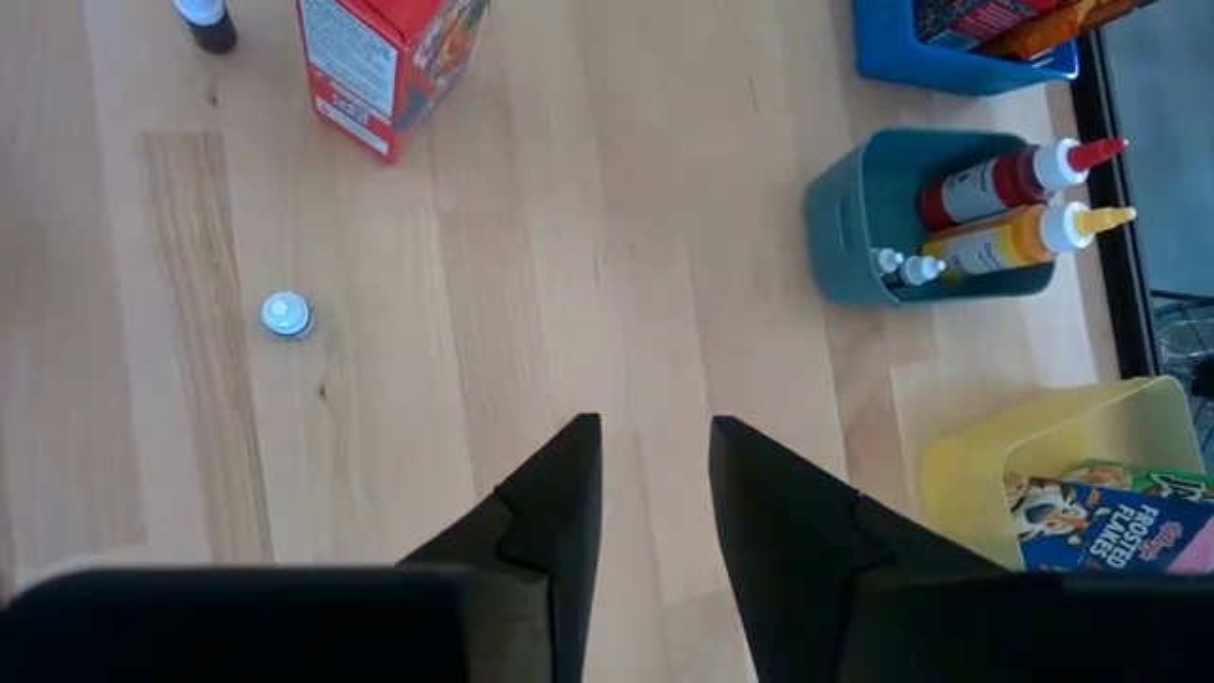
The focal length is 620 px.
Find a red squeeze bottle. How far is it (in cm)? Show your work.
Location: (1013, 181)
Edge pixels: (1014, 152), (1033, 204)
Size in pixels = sqrt((1033 - 1014)^2 + (204 - 152)^2) = 55 px
Actual size ≈ 3.3 cm
Depth = focal length * actual size / size in pixels = 620 * 3.3 / 55 = 37.2 cm
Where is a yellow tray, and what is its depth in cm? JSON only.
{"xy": [1120, 420], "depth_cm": 45.1}
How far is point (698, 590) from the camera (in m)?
0.352
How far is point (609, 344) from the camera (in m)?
0.346
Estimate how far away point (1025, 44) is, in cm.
41.2
